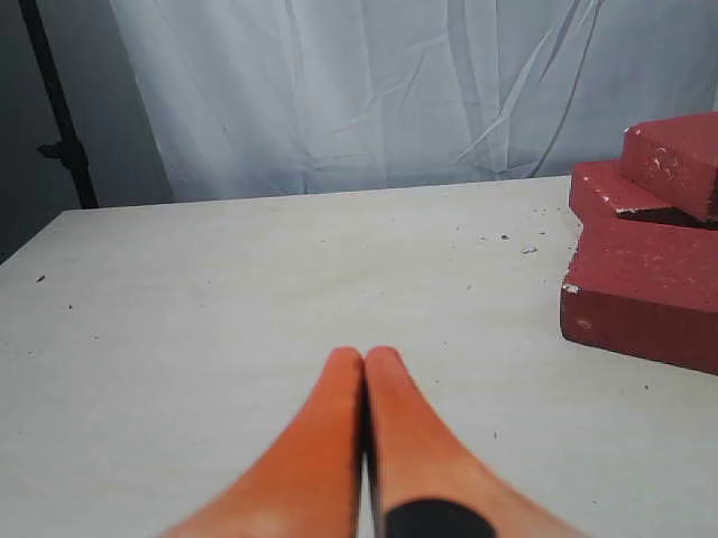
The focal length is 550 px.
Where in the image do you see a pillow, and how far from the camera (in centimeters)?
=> not in view
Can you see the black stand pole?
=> yep
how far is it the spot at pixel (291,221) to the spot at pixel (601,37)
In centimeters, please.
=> 42.2
